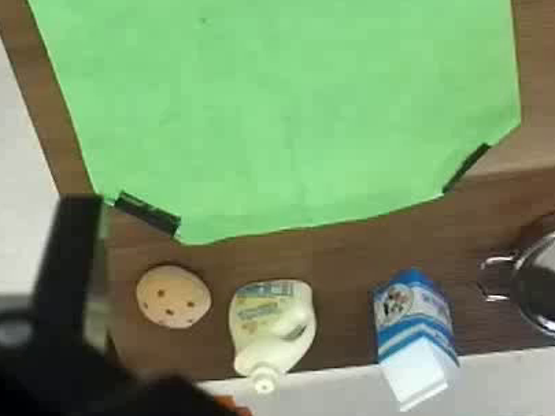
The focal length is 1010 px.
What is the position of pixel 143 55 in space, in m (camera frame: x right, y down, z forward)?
(-0.089, -0.101, 0.652)

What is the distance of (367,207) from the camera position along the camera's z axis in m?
0.710

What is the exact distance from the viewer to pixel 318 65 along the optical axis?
650mm

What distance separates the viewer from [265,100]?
0.666m

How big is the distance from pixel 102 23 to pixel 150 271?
20.6 centimetres

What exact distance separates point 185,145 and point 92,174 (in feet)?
0.242

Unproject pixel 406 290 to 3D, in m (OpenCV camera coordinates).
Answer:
(0.091, 0.058, 0.734)

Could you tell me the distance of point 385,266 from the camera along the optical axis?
0.743m

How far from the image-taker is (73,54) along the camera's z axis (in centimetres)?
65.2

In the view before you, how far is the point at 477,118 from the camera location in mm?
662

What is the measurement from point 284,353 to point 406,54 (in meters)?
0.241

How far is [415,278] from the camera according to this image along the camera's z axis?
740 millimetres

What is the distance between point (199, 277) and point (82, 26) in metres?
0.219

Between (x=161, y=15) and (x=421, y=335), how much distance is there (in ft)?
0.911

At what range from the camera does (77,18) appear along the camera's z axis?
0.637m

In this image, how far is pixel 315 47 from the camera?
0.643 meters

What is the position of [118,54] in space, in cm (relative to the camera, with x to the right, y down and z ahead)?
(-10.5, -10.2, 65.1)

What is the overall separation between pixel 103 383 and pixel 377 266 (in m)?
0.646
